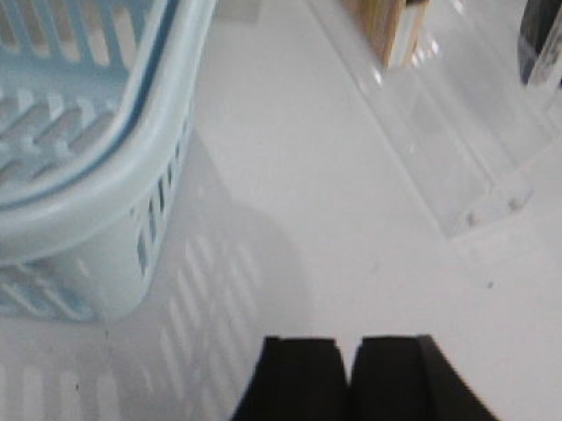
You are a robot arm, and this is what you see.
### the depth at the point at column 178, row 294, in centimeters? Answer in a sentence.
Along the camera's viewing axis, the point at column 178, row 294 is 39.5 centimeters out.

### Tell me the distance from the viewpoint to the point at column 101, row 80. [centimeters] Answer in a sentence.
Along the camera's viewing axis, the point at column 101, row 80 is 45.2 centimeters out.

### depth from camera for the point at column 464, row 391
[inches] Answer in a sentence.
Measured from the camera, the point at column 464, row 391 is 3.7 inches away.

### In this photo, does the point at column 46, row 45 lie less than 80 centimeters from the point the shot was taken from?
yep

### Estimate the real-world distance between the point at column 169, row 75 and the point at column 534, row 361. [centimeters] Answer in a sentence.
The point at column 169, row 75 and the point at column 534, row 361 sit about 26.8 centimeters from each other.

